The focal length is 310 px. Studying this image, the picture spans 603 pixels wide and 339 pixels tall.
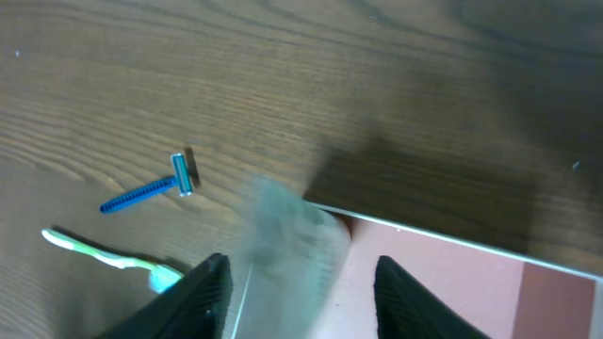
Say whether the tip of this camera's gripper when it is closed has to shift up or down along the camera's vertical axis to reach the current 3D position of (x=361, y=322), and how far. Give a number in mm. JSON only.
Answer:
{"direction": "down", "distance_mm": 99}

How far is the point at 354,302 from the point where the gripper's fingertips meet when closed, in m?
0.197

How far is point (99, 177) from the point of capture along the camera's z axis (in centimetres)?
34.6

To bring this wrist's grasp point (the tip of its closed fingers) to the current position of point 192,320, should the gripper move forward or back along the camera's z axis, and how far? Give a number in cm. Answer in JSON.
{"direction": "back", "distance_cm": 2.7}

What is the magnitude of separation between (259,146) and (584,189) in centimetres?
27.6

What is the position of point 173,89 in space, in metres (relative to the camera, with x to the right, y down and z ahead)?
(-0.139, -0.087, 0.339)

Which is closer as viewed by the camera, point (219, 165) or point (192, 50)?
point (219, 165)

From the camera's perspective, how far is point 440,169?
10.45 inches

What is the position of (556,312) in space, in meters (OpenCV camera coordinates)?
(0.197, 0.110, 0.232)

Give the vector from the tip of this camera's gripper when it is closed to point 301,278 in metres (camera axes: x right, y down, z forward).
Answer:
(0.002, 0.066, 0.185)

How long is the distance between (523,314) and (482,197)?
0.094 m

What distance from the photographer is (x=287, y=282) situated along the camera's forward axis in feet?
0.924

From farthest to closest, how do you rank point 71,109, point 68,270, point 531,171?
1. point 71,109
2. point 68,270
3. point 531,171

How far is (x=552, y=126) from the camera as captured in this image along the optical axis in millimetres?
250

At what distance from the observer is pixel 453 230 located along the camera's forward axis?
25.6 centimetres

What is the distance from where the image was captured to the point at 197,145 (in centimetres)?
32.3

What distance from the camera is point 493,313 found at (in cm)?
24.0

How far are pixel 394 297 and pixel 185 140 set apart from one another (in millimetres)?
297

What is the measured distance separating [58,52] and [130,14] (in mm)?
111

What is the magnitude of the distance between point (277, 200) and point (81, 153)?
0.248 m

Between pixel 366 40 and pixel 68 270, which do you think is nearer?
pixel 366 40

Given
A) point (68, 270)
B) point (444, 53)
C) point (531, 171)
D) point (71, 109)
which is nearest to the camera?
point (531, 171)

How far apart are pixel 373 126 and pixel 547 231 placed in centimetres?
16.2

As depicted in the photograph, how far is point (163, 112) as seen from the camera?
33.9 centimetres

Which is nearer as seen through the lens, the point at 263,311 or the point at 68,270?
the point at 263,311

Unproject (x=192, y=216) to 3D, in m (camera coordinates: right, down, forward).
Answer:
(-0.109, 0.049, 0.313)

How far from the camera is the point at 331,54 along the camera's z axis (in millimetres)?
303
